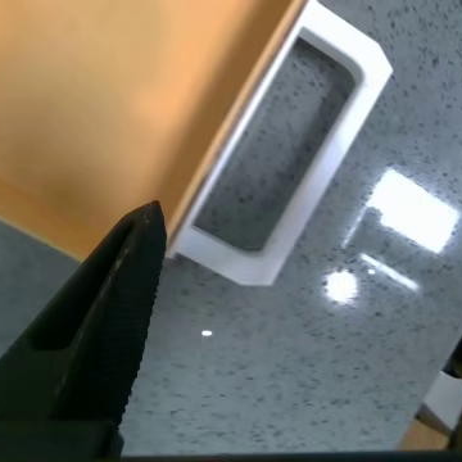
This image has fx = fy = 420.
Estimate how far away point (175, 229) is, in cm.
19.2
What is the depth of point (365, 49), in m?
0.214
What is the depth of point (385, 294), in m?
0.265
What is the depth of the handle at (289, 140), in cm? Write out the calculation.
Actual span ≈ 14.4 cm
Endpoints: (216, 271), (353, 29)
Span in pixels = sqrt((353 - 216)^2 + (271 - 29)^2) = 278 px
Depth = focal length * actual span / span in pixels = 420 * 14.4 / 278 = 21.8 cm
